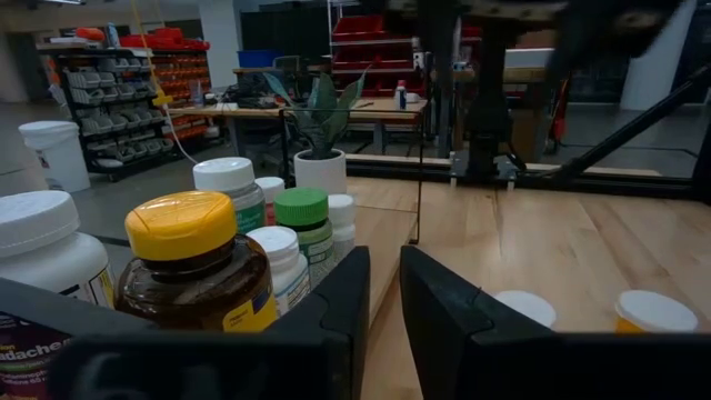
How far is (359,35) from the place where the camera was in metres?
4.049

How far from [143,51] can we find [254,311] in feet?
14.613

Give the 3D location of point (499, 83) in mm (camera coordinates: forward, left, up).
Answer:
(620, -244, 207)

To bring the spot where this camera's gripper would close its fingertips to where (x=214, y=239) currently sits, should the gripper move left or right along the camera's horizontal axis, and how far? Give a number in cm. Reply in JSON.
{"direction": "left", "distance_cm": 7.4}

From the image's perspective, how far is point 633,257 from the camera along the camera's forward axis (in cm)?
45.9

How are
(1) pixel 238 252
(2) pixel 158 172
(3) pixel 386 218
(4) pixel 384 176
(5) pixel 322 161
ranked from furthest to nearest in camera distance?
(2) pixel 158 172
(4) pixel 384 176
(5) pixel 322 161
(3) pixel 386 218
(1) pixel 238 252

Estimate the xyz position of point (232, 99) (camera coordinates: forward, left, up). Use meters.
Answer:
(2.872, 1.005, 0.834)

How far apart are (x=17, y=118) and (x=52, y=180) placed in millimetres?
1400

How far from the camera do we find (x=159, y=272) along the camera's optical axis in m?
0.158

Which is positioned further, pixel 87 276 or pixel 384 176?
pixel 384 176

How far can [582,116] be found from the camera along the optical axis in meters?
4.356

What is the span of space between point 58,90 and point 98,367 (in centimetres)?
466.1

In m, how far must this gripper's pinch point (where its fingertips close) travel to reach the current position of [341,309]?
0.045

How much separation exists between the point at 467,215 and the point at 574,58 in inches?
16.04

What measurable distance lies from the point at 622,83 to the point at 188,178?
4.962 metres

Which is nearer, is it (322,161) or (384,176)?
(322,161)

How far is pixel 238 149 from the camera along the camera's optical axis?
10.616 ft

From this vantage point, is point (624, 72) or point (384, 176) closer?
point (384, 176)

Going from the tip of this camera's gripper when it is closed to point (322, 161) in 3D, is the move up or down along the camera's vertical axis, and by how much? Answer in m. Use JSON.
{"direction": "up", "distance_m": 0.096}

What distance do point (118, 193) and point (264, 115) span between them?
1931 mm

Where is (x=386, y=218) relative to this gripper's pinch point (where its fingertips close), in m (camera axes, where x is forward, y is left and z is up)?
(0.371, -0.027, -0.001)

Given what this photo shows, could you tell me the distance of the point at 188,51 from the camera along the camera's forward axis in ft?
13.181

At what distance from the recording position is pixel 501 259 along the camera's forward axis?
0.464m

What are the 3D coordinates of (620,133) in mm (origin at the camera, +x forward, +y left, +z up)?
(612, -451, 120)

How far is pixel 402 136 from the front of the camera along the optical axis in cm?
341.6

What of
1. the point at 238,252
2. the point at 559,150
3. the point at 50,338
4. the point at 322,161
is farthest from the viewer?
the point at 559,150

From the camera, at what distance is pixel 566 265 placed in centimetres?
44.9
